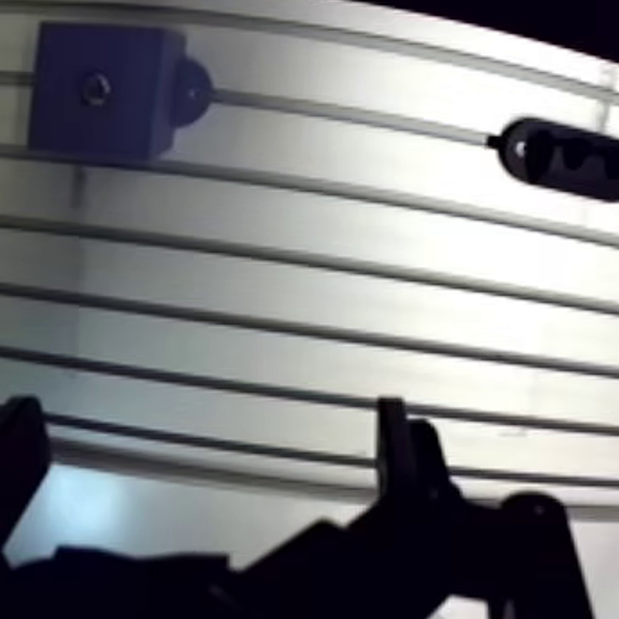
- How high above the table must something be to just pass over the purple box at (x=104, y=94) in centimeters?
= 7.3
